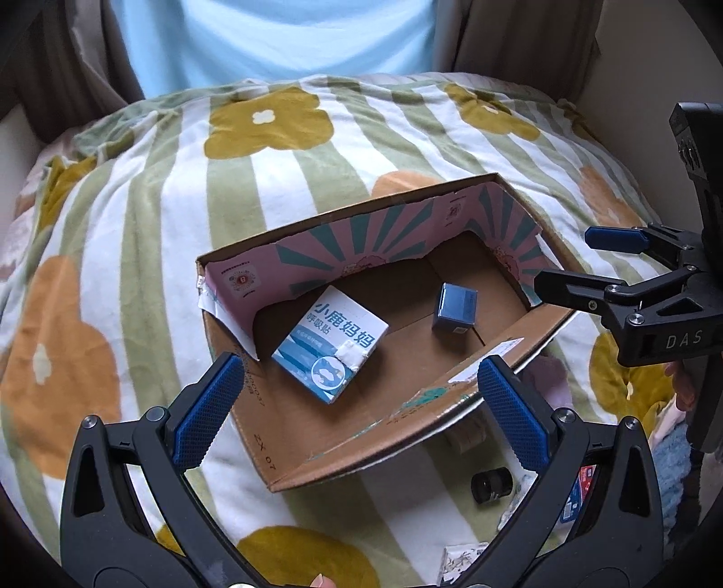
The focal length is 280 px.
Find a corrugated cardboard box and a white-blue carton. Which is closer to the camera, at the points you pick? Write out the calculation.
Corrugated cardboard box: at (380, 249), depth ≈ 28.2 cm
White-blue carton: at (335, 338), depth ≈ 23.1 cm
Comparison: 23.1 < 28.2
Answer: white-blue carton
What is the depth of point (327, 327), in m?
0.23
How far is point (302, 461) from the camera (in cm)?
17.8
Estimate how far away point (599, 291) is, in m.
0.10
